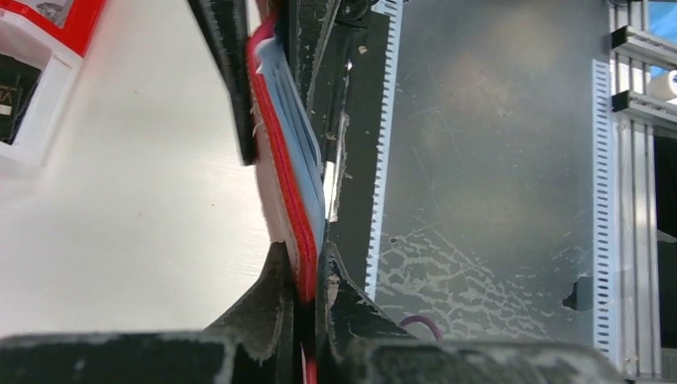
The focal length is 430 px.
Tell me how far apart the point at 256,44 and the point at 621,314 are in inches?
27.67

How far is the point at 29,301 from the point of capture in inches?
15.27

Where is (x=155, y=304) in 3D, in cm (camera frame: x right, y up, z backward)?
(-18.7, -11.5, -42.6)

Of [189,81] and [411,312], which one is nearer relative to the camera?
[189,81]

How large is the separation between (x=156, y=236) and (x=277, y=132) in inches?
15.01

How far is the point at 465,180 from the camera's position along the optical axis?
1.908ft

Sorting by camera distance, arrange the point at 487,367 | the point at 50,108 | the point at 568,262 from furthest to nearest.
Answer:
1. the point at 568,262
2. the point at 50,108
3. the point at 487,367

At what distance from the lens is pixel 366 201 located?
0.53m

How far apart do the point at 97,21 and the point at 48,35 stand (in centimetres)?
6.1

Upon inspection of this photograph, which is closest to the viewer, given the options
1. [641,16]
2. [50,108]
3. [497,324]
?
[50,108]

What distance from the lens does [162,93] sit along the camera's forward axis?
1.524 ft

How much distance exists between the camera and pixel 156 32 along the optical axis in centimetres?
47.3

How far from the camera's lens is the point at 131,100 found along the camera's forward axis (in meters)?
0.45

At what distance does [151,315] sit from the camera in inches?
16.64

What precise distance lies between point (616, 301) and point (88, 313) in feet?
2.25

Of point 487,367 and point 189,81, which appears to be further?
point 189,81

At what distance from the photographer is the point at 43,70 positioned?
0.41 meters

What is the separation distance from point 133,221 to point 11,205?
0.370ft

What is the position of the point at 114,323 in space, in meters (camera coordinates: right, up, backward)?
(-0.222, -0.131, -0.410)

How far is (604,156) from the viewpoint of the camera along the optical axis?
67.9 cm

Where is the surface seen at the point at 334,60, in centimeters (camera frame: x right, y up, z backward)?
(-0.6, 16.6, -54.3)

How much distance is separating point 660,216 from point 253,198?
88.6 centimetres

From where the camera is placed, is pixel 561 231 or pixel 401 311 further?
pixel 561 231
